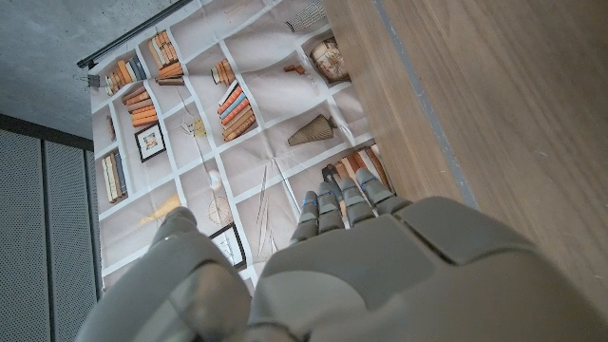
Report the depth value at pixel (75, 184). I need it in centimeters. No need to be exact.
Roughly 122 centimetres.
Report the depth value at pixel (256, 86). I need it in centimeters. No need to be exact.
Roughly 62 centimetres.
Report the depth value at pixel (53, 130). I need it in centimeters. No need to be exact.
Roughly 119 centimetres.
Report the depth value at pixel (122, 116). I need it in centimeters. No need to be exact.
Roughly 73 centimetres.
